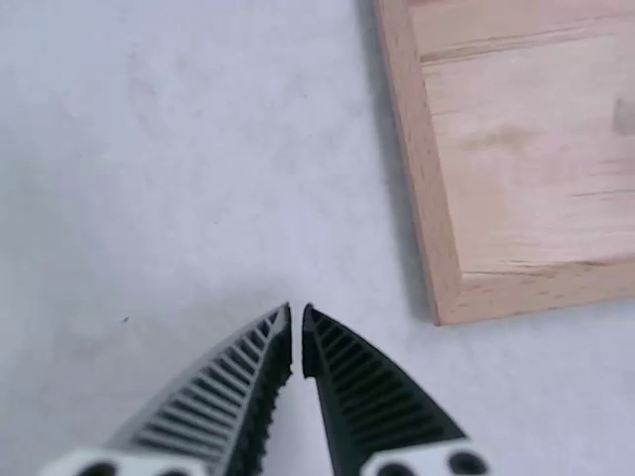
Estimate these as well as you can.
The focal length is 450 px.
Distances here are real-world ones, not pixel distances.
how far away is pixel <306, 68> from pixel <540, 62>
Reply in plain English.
Roughly 7.4 centimetres.
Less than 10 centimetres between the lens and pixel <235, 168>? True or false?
false
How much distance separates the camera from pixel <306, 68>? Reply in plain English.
It's about 14.5 centimetres away.
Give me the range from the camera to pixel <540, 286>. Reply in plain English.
Roughly 13.5 centimetres from the viewpoint.
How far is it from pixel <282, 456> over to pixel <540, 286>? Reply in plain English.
It's about 9.4 centimetres.
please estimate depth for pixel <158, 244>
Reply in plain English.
Somewhere near 14.5 centimetres.
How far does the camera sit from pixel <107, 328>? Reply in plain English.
Roughly 14.5 centimetres from the viewpoint.
